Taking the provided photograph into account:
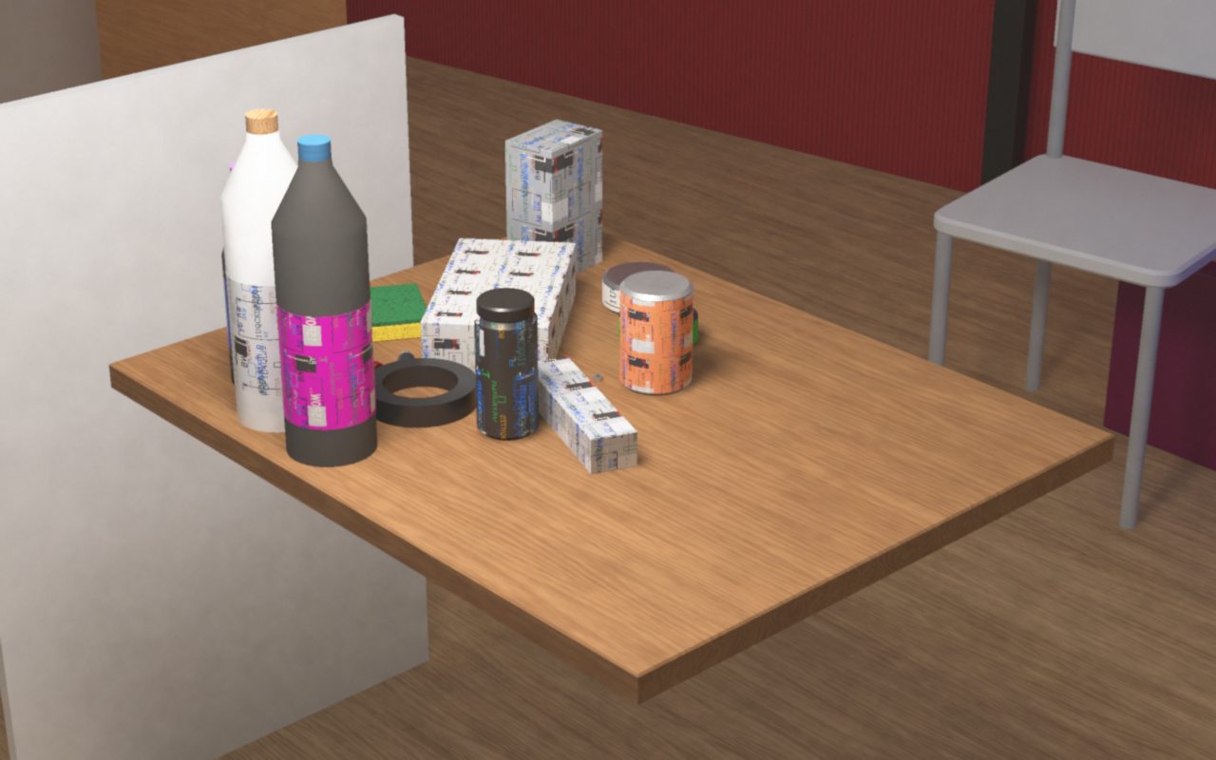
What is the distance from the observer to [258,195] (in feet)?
6.64

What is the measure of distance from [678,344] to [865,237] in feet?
8.79

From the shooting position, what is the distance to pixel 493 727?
3.07m

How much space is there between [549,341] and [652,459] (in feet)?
0.70

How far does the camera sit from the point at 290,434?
6.760ft

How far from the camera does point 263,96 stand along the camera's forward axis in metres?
2.70

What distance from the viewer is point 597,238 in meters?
2.51

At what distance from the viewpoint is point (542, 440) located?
2.11 m

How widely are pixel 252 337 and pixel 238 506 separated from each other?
2.752 ft

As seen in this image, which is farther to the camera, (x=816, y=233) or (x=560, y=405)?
(x=816, y=233)

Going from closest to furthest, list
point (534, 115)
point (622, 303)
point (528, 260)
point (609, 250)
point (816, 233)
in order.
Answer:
point (622, 303), point (528, 260), point (609, 250), point (816, 233), point (534, 115)

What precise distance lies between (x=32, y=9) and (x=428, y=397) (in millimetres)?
3565

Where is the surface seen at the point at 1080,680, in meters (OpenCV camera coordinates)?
(0.692, 0.440, 3.176)

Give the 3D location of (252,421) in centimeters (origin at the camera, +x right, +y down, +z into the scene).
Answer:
(-34.8, 4.0, 212.5)

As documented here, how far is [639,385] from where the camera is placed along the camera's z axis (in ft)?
7.20

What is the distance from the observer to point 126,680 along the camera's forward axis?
2.85 m

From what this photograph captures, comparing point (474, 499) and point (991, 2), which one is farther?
point (991, 2)
